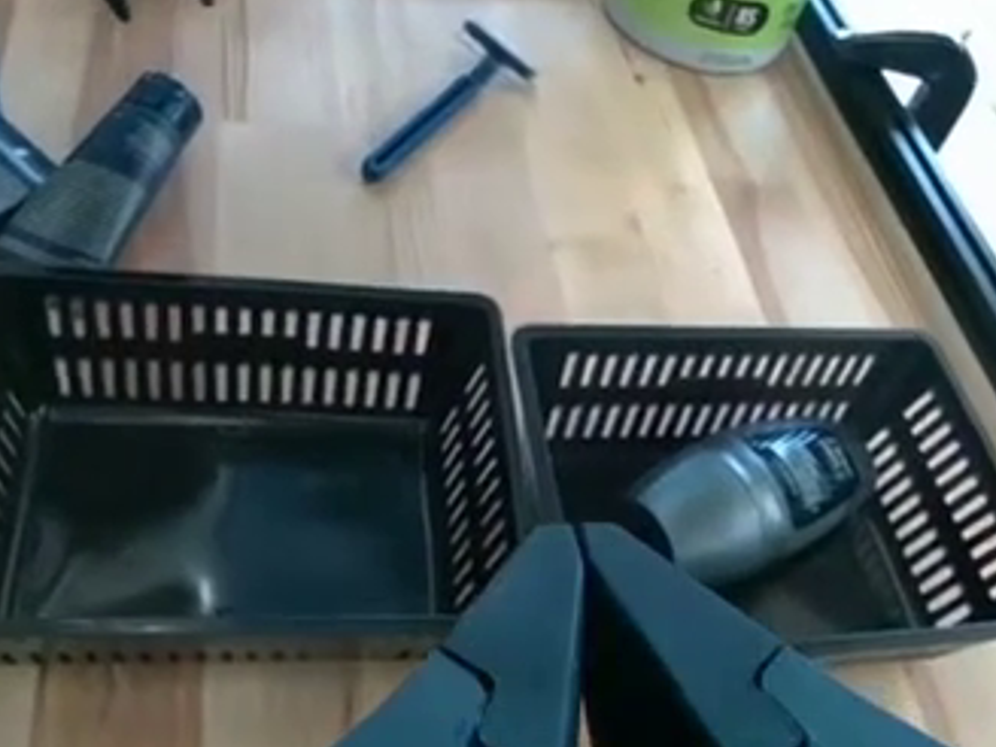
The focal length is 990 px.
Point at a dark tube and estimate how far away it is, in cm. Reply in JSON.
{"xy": [74, 223], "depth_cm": 34.1}
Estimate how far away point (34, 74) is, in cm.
40.3
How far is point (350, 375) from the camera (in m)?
0.32
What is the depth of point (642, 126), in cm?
47.1
